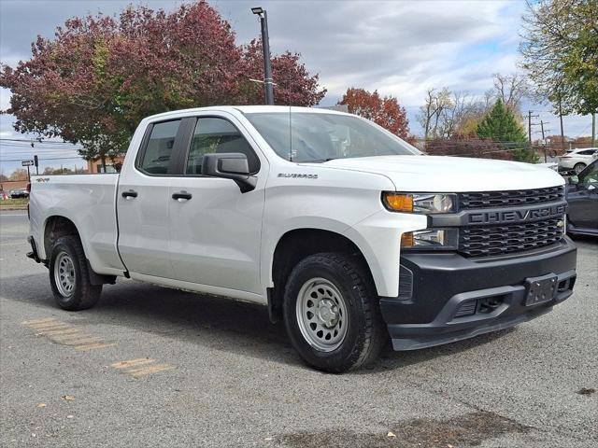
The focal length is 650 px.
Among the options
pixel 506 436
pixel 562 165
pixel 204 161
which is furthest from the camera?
pixel 562 165

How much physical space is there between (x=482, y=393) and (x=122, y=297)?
5.11 metres

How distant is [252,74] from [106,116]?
7799 mm

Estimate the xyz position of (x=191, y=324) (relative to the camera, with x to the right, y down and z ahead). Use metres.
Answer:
(-1.06, 0.99, 6.40)

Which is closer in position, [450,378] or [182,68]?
[450,378]

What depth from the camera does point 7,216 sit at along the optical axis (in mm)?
27859

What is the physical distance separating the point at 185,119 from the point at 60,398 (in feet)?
8.85

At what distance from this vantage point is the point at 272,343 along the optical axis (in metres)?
5.56

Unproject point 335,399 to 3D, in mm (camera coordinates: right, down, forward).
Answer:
(233, 1110, 4098)

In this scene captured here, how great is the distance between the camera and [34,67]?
103ft

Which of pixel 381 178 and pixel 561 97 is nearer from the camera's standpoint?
pixel 381 178

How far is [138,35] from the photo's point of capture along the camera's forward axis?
1162 inches

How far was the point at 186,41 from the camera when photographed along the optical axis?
2506 cm

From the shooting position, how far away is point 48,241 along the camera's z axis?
7.49 m

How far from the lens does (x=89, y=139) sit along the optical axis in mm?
34406

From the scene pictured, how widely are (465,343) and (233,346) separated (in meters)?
1.92

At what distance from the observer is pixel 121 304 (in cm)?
753

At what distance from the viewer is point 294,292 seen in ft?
15.6

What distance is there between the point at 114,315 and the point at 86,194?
1.33 metres

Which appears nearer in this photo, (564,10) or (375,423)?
(375,423)

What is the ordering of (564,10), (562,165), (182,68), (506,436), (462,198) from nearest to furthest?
(506,436) < (462,198) < (564,10) < (182,68) < (562,165)

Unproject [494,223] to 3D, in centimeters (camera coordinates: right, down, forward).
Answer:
(129, 0, 429)

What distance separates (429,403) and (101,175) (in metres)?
4.13
